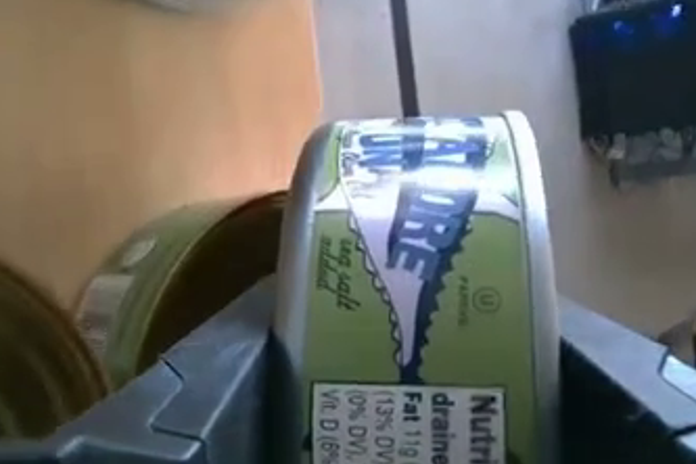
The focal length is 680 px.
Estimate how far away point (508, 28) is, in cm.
233.8
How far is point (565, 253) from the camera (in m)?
2.50
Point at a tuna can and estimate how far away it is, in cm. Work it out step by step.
Pixel: (414, 329)
Edge pixels: (274, 336), (557, 336)
Apparent span = 557 - 274 = 283 px
Real span ≈ 3.2 cm
Distance from the camera = focal length * real span / apparent span = 680 * 3.2 / 283 = 7.7 cm
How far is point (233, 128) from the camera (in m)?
0.18
